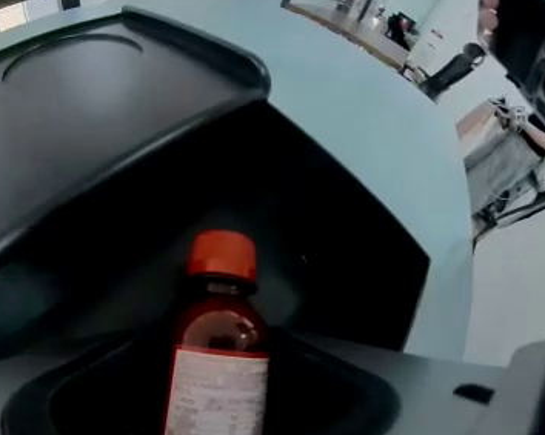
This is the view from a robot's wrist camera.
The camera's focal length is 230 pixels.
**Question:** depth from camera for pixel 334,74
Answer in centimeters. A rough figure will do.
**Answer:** 42 centimeters

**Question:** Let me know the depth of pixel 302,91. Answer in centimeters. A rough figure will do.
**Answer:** 32 centimeters

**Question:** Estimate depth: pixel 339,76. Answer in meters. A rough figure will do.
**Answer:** 0.42 meters

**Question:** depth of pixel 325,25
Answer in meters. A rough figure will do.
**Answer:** 1.01 meters

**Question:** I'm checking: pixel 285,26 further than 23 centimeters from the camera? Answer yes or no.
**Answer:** yes

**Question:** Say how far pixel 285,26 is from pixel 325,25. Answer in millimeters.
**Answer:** 702 millimeters

